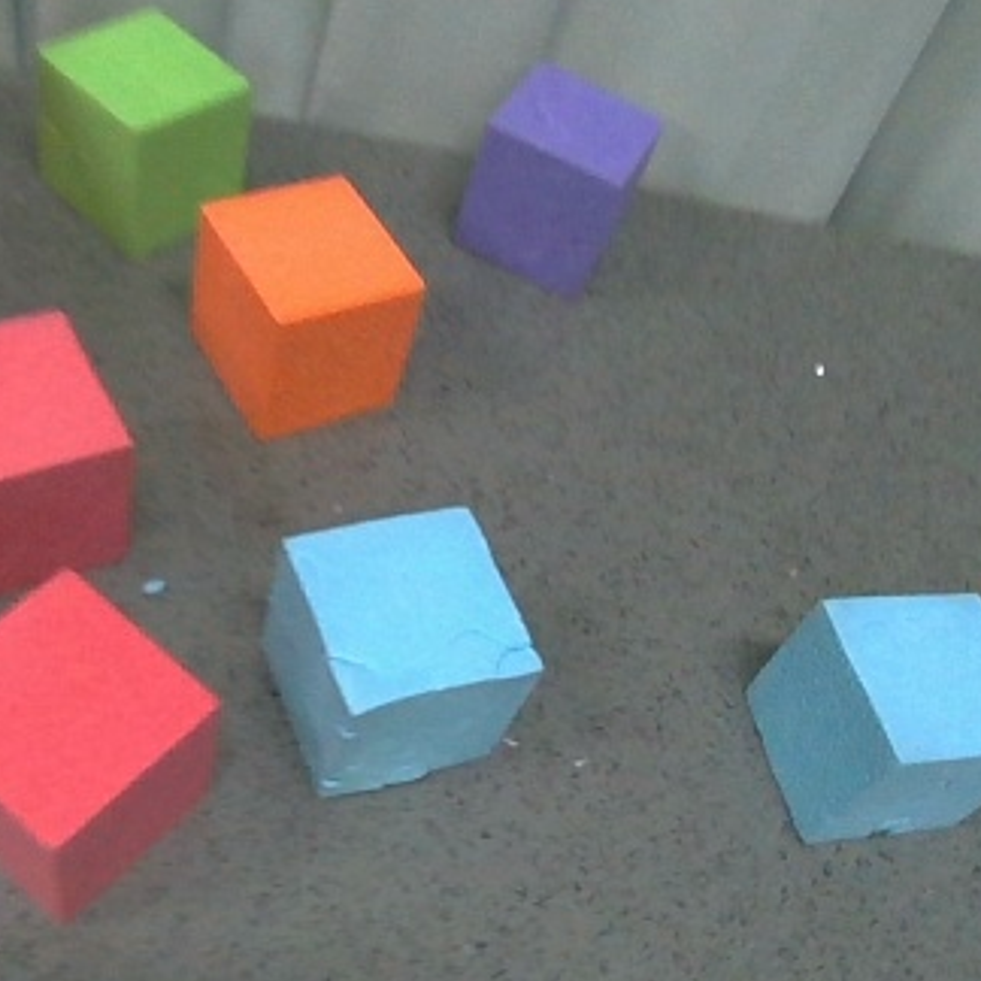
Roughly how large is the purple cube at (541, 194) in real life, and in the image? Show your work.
True size: about 8.2 cm
Opposite edges: (506, 267), (595, 88)
Apparent size = sqrt((595 - 506)^2 + (267 - 88)^2) = 200 px
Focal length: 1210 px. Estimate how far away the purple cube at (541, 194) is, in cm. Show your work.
Depth = focal length * true size / apparent size = 1210 * 8.2 / 200 = 49.6 cm
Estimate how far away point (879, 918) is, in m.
0.390
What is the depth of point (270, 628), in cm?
38.0
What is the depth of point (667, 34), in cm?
53.8
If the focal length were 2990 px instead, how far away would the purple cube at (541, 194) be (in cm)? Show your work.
Depth = focal length * true size / apparent size = 2990 * 8.2 / 200 = 122.6 cm
